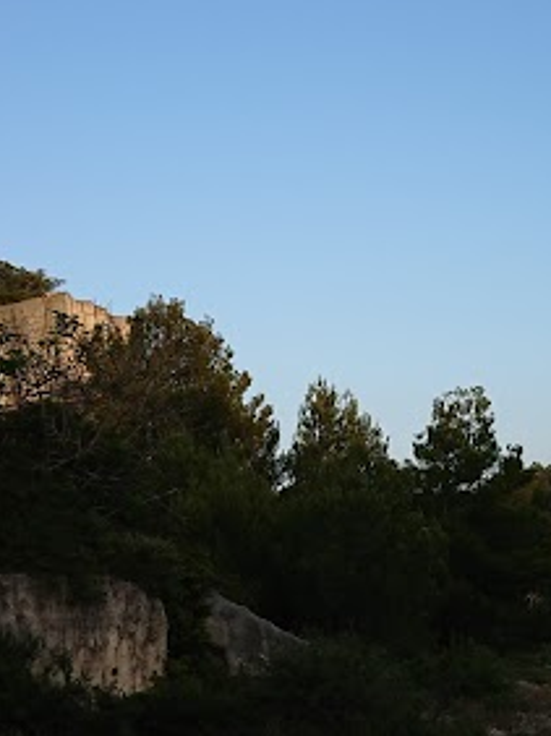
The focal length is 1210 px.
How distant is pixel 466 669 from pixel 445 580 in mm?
7366

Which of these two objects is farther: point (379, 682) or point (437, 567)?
point (437, 567)

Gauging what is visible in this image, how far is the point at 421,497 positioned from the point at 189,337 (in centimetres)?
1231

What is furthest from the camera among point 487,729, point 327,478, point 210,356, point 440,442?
point 210,356

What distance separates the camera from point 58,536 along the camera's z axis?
14.4 metres

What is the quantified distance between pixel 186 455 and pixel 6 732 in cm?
1373

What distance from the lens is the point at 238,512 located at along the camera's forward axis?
22.7m

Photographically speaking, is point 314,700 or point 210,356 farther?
point 210,356

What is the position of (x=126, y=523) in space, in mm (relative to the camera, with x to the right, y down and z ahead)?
(-1970, 2091, 16506)

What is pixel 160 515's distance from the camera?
17282 mm

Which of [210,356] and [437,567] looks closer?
[437,567]

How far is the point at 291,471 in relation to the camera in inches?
1491

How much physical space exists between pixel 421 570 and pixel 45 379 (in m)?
9.03

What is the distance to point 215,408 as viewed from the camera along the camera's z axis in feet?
133

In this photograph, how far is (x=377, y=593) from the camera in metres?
21.4

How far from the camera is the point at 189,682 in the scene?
14.7 m

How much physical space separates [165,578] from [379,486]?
38.7ft

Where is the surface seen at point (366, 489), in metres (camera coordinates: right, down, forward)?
(1.85, 2.45, 24.23)

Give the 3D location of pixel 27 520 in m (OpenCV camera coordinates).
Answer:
(-2.88, 1.80, 14.55)

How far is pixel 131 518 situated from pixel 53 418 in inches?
66.4

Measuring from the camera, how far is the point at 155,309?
142 feet

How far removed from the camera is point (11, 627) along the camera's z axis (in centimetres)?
1327

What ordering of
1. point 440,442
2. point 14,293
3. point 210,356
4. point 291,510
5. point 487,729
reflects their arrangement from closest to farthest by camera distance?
1. point 487,729
2. point 291,510
3. point 440,442
4. point 210,356
5. point 14,293
